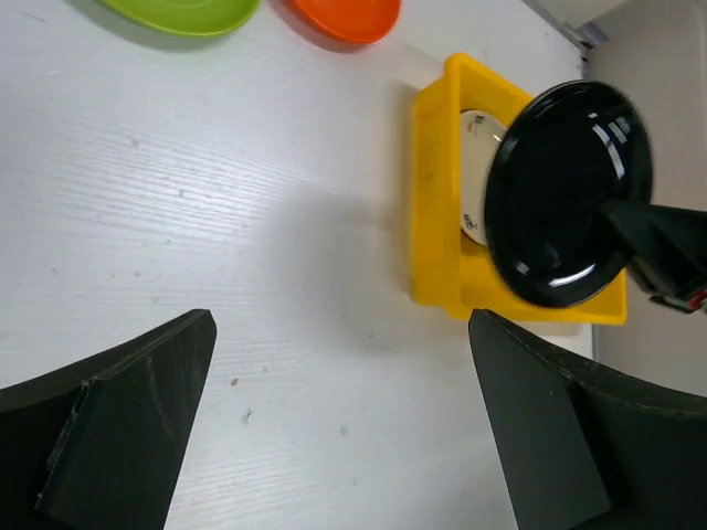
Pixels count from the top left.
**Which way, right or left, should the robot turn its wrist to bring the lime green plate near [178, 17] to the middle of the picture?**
Left

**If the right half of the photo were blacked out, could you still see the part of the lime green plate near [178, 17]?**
Yes

